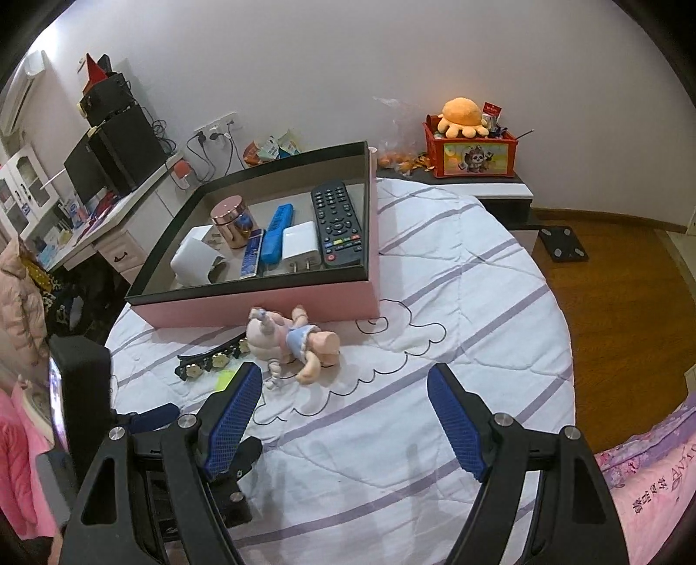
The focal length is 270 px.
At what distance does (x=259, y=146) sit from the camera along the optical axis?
101.3 centimetres

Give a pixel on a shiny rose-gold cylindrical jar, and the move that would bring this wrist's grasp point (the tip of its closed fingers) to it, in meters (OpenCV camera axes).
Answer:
[231,220], offset (-0.132, -0.128, 0.156)

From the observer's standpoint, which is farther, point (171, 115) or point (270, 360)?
point (171, 115)

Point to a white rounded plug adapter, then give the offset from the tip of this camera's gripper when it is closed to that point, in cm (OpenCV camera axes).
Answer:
(194, 261), offset (-16.4, -7.6, 13.0)

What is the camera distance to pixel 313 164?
0.340 metres

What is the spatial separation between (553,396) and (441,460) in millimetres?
92

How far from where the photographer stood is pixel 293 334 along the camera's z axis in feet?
0.609

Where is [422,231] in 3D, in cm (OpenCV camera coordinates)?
(8.1, -6.8, 26.0)

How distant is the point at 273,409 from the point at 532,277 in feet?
0.806

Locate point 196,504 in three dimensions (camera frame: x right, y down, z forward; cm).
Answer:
(-3.4, 4.8, 4.2)

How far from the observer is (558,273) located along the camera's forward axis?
95.0cm

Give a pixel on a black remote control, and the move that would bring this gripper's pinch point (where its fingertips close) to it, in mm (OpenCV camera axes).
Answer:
(337,222), offset (-7, -117, 147)

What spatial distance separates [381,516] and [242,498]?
84mm

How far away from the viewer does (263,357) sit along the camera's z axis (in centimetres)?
19.1

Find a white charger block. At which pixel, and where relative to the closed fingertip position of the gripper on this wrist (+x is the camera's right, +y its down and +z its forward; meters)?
(300,244), offset (-0.042, -0.089, 0.128)

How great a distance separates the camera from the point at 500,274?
20.7 cm

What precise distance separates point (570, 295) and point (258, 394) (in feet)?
4.249

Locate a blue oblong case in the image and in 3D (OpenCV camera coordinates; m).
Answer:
[276, 233], at (-0.074, -0.072, 0.287)

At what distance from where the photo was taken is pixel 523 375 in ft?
0.502

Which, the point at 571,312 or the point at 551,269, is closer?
the point at 571,312

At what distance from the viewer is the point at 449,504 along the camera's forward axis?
11.8cm

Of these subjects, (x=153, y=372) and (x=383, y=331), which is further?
(x=153, y=372)
